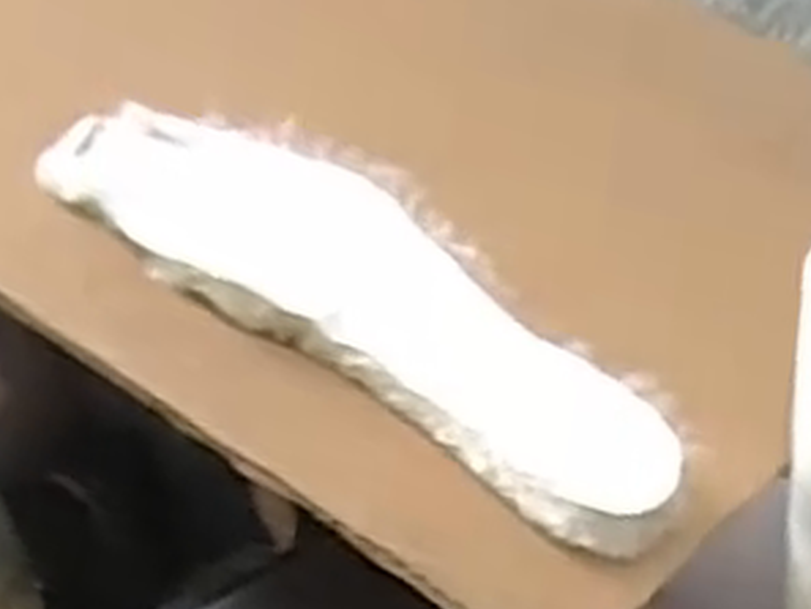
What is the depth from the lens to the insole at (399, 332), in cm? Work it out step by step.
Opposite edges: (79, 120), (680, 512)
Actual span parallel to the image plane ~ 25.7 cm
Span in pixels = sqrt((680 - 79)**2 + (512 - 120)**2) = 718 px
Focal length ~ 1680 px
Depth = focal length * actual span / span in pixels = 1680 * 25.7 / 718 = 60.1 cm
